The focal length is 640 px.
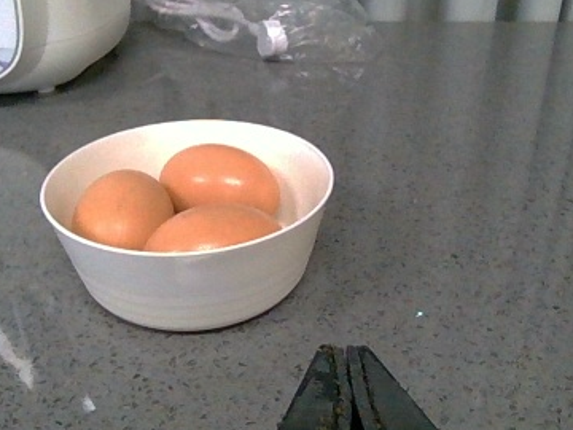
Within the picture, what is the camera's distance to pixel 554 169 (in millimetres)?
373

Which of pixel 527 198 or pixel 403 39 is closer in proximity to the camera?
pixel 527 198

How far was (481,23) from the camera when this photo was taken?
682 mm

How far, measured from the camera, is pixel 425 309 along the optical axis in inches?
10.22

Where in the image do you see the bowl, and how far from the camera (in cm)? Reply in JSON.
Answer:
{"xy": [187, 284], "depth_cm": 22.0}

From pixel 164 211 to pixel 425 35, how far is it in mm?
459

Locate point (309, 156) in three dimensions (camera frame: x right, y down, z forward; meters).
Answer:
(0.010, -0.026, 0.282)

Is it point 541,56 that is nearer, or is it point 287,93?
point 287,93

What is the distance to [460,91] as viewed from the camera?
492 mm

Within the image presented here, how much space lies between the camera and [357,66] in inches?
21.57

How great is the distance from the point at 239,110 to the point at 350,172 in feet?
0.41

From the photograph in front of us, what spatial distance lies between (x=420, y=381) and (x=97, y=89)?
366 millimetres

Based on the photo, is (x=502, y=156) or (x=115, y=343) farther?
(x=502, y=156)

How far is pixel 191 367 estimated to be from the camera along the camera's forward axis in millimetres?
231

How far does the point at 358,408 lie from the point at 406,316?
17.8 cm

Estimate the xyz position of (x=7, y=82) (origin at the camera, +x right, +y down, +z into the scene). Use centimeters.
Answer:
(-19.6, -9.3, 44.0)

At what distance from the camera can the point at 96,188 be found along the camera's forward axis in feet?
0.86

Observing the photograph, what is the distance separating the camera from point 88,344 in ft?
0.79
